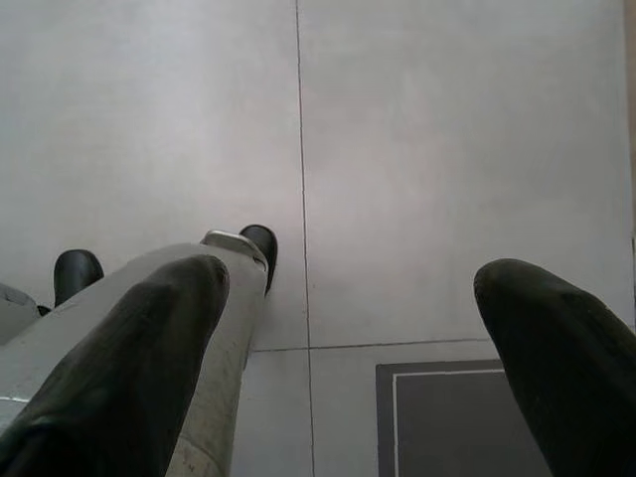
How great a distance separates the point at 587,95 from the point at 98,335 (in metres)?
0.75

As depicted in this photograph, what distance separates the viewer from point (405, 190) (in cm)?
62.2

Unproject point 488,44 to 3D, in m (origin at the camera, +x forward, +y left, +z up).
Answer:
(0.603, -0.257, 0.287)

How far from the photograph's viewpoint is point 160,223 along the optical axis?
615mm

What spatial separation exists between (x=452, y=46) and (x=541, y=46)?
137 mm

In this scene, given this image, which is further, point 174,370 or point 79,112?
point 79,112

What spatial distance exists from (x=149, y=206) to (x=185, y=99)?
0.560ft

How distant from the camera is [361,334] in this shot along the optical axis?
2.079 ft

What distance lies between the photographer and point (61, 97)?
592 mm

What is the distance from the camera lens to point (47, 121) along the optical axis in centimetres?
59.1

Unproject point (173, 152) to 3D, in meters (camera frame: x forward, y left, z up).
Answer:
(0.612, 0.223, 0.124)

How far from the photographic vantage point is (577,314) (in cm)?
6.9

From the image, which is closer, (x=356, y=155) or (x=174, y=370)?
(x=174, y=370)

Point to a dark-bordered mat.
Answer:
(447, 418)

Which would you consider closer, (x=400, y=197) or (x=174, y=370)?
(x=174, y=370)

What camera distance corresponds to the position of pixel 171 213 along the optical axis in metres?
0.62

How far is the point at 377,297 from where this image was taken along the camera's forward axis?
2.070ft

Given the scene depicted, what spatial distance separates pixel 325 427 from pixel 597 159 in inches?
23.61
